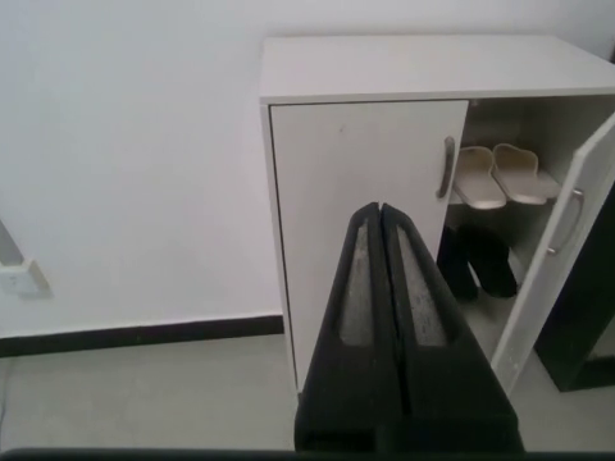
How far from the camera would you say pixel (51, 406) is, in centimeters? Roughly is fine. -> 92 centimeters.
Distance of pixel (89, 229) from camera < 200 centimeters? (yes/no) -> Yes.
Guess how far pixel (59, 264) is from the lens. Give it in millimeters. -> 859 millimeters.
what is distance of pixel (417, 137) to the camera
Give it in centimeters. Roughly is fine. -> 47 centimeters.
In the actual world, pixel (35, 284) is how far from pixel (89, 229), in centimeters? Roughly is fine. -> 17 centimeters.
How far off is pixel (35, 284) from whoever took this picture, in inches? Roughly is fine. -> 34 inches.
